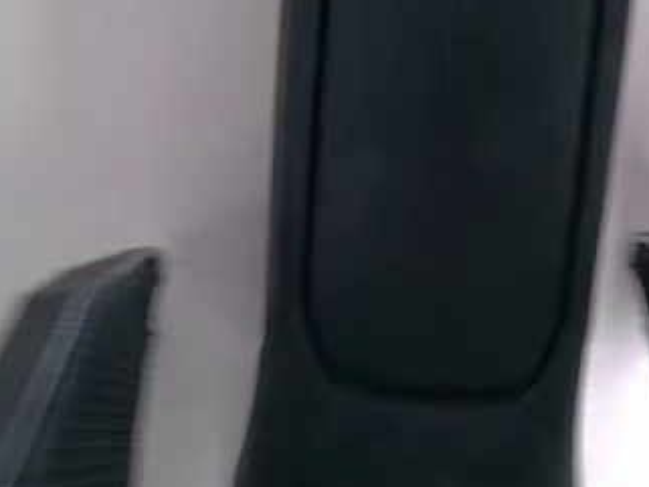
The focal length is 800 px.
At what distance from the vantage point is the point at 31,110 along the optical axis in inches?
4.18

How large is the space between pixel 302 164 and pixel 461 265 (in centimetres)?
2.0

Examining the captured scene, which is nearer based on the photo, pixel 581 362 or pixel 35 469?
pixel 35 469

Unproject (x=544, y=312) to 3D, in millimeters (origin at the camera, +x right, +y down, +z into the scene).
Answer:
(24, 7, 86)

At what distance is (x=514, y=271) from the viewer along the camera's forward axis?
0.084 m

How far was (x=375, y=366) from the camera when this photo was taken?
85mm

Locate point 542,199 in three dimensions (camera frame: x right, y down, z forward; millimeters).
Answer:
(23, -5, 83)

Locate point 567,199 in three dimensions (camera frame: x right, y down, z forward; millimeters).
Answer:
(26, -5, 84)

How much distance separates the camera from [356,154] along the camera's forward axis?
8.1 cm

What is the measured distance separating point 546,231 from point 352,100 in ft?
0.083

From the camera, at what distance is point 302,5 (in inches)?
3.01

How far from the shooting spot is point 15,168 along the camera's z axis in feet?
0.355

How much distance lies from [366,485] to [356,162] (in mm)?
35

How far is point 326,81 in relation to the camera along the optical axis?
3.11 inches

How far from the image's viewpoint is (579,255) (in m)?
0.086

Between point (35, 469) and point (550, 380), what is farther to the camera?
point (550, 380)

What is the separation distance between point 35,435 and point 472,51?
0.057m

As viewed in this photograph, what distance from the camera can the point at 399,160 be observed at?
3.17 inches
